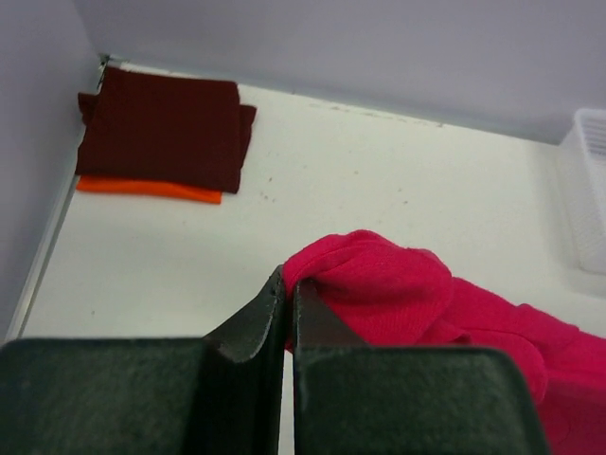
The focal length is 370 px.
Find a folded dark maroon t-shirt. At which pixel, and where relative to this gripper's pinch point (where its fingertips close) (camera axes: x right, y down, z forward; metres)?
[166, 131], offset (-0.230, -0.189, 0.464)

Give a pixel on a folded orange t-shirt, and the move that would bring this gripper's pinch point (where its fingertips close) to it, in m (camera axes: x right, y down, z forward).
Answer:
[151,190], offset (-0.246, -0.090, 0.446)

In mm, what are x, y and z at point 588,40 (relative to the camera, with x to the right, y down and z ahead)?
(478, -325, 625)

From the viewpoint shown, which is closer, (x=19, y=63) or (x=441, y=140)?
(x=19, y=63)

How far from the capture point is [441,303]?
0.129m

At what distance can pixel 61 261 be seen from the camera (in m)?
0.546

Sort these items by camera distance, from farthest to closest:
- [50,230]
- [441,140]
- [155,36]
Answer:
[441,140] > [155,36] > [50,230]

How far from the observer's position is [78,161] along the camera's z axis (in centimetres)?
55.7

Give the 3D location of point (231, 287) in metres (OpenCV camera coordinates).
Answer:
(-0.121, 0.089, 0.578)

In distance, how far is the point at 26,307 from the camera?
0.522 metres

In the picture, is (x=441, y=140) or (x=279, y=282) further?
(x=441, y=140)

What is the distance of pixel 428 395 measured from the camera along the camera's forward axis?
31 mm

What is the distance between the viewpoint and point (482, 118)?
802mm

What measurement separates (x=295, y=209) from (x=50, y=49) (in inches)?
17.85

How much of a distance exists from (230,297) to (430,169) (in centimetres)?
46.0

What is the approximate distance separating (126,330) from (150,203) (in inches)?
8.02

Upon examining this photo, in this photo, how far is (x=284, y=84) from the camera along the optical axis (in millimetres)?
751

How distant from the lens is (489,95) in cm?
74.3

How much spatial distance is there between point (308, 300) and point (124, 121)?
612mm
